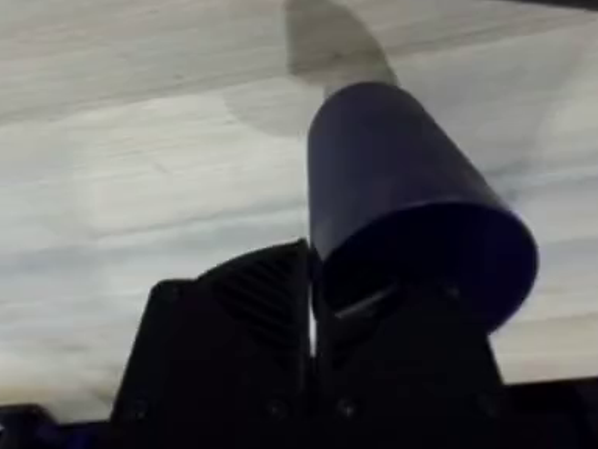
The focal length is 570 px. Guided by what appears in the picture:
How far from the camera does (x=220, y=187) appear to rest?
0.33m

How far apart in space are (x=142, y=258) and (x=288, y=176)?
11.9 cm

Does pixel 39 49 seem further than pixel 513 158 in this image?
No

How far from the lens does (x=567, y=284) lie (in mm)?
384

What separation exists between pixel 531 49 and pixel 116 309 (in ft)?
1.03

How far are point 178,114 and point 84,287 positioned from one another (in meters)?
0.17

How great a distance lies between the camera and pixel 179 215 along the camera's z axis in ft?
1.13

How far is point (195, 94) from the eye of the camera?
28.4 cm

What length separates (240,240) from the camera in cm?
35.9

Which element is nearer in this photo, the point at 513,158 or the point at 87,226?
the point at 513,158

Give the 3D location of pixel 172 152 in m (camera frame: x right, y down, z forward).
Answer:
(-0.069, -0.040, 0.310)

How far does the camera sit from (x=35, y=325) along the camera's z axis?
0.43m

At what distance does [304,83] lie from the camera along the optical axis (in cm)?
27.8

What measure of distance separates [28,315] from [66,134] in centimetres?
17.7

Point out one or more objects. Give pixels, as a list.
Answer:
- dark navy cup (411,205)

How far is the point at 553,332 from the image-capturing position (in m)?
0.42

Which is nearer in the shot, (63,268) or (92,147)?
(92,147)

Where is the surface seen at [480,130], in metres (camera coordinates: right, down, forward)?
(0.095, -0.050, 0.297)
